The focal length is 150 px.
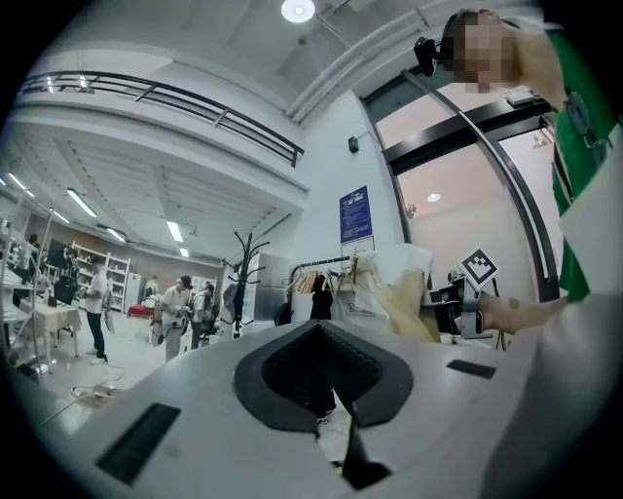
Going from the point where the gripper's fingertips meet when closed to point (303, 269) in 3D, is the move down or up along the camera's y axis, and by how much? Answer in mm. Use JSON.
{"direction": "down", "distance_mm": 121}

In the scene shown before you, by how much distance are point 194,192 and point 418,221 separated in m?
2.908

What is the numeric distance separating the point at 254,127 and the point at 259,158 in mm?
1062

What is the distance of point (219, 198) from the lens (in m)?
2.020

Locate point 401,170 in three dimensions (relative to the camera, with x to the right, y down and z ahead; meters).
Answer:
(0.879, -0.793, 1.244)

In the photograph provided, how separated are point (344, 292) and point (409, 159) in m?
1.418

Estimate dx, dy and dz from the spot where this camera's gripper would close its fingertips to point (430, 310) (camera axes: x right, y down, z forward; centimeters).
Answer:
(22.7, 7.0, 12.8)

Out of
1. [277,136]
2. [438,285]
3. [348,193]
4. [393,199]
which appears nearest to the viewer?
[438,285]

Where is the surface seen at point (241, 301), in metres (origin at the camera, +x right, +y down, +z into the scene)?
(-0.540, 0.395, 1.007)

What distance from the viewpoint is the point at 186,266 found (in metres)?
4.247

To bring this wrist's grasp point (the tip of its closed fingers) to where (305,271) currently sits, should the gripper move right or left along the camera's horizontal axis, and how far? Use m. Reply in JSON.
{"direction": "left", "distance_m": 0.079}

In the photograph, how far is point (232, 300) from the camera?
954 millimetres

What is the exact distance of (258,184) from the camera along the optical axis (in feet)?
4.912

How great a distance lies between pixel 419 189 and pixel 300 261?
4.601ft

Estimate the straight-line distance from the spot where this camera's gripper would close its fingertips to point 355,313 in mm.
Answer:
1038

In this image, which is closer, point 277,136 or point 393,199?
point 393,199

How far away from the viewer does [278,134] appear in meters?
2.076

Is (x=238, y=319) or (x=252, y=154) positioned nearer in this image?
(x=238, y=319)

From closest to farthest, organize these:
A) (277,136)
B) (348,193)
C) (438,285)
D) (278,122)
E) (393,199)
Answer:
1. (438,285)
2. (393,199)
3. (348,193)
4. (277,136)
5. (278,122)

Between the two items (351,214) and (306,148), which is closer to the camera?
(351,214)

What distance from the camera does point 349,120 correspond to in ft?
5.082

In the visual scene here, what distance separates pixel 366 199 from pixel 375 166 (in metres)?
0.332

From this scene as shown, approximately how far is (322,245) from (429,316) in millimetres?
1201

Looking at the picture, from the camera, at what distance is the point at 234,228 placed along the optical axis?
10.066 feet

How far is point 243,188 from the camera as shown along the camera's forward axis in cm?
149.2

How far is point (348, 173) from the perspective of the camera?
53.84 inches

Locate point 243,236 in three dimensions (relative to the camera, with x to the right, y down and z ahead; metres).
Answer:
(-1.761, -0.322, 3.493)
